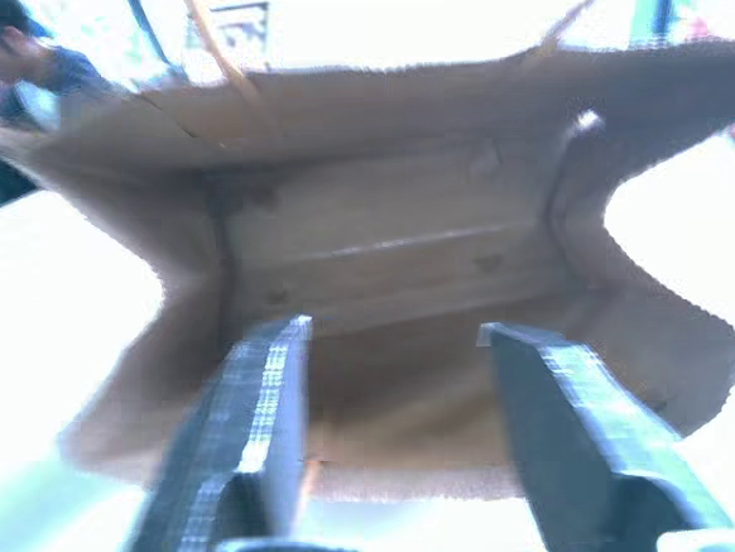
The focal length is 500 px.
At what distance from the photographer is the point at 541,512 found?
0.241 feet

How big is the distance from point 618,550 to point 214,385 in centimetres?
5.5

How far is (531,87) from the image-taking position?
159 millimetres

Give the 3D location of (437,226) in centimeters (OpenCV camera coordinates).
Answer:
(3.3, -2.3, 23.8)

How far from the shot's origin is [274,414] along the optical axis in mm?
65

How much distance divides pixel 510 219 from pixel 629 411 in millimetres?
183

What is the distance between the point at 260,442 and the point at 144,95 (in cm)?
10.5

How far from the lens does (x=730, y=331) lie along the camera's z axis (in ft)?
0.519

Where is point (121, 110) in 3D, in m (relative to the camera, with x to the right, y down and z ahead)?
(-0.065, -0.043, 0.130)

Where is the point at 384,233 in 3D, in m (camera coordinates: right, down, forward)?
(0.008, -0.020, 0.237)

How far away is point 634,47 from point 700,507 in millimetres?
123

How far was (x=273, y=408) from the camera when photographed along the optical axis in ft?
0.216

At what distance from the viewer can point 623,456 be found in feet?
0.201

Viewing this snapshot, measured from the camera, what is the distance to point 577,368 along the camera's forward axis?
0.074 meters

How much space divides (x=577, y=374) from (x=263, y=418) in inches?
1.76

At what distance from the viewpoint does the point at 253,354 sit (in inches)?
2.99

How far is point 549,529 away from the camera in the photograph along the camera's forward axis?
0.234 feet

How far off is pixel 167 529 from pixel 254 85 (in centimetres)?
11.4
